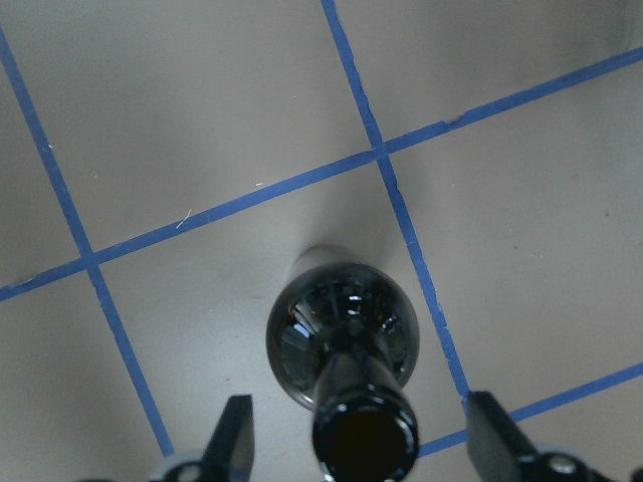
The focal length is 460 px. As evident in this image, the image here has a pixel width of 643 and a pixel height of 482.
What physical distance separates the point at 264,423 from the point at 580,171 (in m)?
0.320

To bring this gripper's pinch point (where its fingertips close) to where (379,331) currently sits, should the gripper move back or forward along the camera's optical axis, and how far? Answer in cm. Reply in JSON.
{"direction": "forward", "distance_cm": 3.7}

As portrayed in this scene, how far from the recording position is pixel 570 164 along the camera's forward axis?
36.2cm

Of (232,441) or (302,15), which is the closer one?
(232,441)

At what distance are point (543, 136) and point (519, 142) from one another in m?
0.019

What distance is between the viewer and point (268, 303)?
0.366 m

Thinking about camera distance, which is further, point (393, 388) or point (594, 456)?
point (594, 456)

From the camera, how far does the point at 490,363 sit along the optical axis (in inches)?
14.70

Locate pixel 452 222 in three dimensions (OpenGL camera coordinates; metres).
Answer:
(0.098, 0.012, -0.364)

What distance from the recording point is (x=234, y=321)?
1.204ft

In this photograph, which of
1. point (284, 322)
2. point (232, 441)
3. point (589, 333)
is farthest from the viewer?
point (589, 333)

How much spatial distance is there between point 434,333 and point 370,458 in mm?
259

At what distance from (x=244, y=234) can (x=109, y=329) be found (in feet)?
0.432

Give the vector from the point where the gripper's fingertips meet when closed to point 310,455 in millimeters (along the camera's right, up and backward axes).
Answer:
(-24, -117, -218)

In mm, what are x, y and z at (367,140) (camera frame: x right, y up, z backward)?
(31, 75, -357)

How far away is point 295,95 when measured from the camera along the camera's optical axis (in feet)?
1.161

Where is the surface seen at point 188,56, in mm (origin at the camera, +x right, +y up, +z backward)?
(-105, 137, -350)

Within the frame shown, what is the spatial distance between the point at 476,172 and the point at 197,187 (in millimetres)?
217

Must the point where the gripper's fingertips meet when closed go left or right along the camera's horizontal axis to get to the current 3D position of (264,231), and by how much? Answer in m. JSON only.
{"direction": "left", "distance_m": 0.060}

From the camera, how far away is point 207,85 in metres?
0.352

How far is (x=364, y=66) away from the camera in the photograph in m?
0.353

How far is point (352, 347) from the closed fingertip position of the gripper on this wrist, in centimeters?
2.3

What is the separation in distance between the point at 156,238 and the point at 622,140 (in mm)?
371

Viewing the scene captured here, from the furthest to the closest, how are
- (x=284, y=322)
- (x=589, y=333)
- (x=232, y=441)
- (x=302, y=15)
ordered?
(x=589, y=333), (x=302, y=15), (x=284, y=322), (x=232, y=441)

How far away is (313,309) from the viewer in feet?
0.666

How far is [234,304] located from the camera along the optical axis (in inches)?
14.40

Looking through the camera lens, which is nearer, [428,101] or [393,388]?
[393,388]
